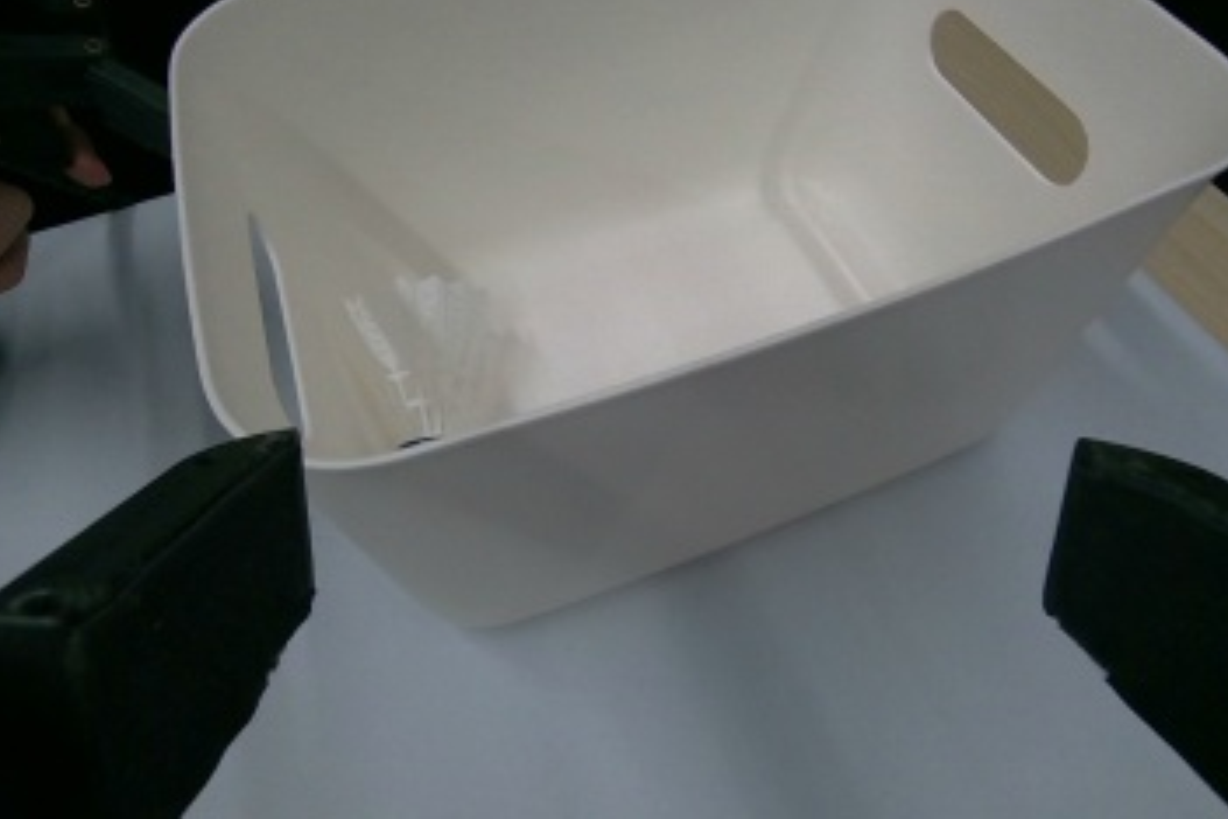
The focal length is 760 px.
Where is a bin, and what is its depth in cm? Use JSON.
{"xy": [701, 243], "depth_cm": 35.9}
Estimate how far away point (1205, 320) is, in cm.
35.4
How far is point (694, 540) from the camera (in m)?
0.248
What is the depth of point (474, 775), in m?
0.248
